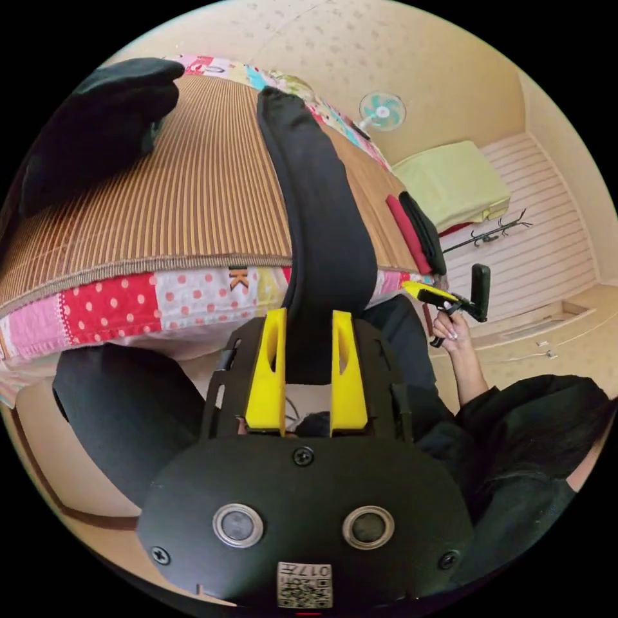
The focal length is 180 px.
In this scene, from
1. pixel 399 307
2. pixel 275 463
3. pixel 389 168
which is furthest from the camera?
pixel 389 168

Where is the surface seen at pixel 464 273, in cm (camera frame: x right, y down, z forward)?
(185.7, -52.9, 172.5)

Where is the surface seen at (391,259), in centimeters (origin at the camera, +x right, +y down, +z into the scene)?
(21.4, -15.6, 45.4)

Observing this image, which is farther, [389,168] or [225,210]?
[389,168]

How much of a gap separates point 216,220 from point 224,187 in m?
0.064

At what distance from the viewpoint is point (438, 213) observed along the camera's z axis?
1408 millimetres

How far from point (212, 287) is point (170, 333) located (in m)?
0.072

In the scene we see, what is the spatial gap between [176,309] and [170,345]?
0.080 metres

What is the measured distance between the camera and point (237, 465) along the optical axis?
0.138ft

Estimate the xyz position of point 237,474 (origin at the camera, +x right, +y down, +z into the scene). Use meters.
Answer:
(-0.022, 0.047, 0.040)

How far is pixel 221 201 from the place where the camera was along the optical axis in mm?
181

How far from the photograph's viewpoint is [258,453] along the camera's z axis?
1.80 inches

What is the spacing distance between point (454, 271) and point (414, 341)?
2125 millimetres

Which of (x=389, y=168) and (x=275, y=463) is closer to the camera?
(x=275, y=463)

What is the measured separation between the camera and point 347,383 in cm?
7.6

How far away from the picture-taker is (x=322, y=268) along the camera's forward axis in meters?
0.256

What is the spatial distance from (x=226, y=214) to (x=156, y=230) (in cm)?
8.3

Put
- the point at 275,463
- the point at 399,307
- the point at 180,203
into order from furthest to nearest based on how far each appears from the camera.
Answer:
the point at 399,307 → the point at 180,203 → the point at 275,463

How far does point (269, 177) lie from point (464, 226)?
95.31 inches

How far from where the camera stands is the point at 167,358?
228 millimetres

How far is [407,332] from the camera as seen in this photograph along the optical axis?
1.478ft

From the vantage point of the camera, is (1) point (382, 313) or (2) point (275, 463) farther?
(1) point (382, 313)

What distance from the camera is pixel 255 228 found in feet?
0.675
